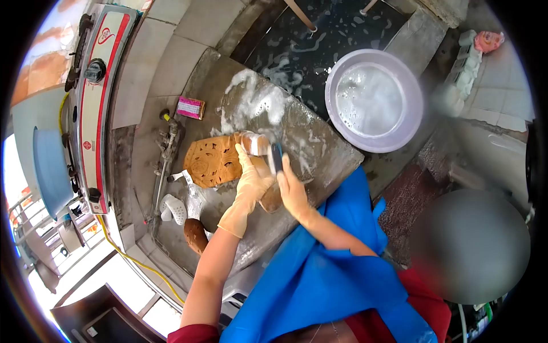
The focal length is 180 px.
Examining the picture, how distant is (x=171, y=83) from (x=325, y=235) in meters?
0.636

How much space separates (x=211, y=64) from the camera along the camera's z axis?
1.593 ft

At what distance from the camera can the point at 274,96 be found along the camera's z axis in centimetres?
47.1

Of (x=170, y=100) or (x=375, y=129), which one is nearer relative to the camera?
(x=375, y=129)

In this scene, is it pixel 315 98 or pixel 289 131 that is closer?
pixel 289 131

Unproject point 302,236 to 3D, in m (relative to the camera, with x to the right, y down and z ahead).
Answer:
(0.079, 0.190, 0.435)

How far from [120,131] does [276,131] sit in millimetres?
472

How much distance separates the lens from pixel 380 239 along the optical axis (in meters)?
0.424

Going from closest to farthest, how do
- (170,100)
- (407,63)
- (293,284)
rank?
(293,284) < (407,63) < (170,100)

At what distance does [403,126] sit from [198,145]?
64.7cm

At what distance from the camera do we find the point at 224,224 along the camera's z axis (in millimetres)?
365

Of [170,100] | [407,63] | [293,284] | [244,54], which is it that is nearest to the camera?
[293,284]

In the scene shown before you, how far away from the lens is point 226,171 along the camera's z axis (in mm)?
540

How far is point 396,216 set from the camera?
1100 mm

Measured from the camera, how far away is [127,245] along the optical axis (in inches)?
27.84

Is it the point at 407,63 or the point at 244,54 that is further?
the point at 244,54

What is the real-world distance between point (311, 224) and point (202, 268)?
0.901 feet

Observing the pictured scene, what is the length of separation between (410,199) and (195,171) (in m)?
1.444

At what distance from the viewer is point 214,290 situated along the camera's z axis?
0.266 m

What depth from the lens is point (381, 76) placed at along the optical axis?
38.2 cm

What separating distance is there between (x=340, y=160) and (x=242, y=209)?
0.916ft

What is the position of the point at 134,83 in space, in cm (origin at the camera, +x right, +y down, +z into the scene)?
(-34.1, -20.1, 30.1)

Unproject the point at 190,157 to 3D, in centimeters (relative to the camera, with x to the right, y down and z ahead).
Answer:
(-29.2, -2.4, 57.8)
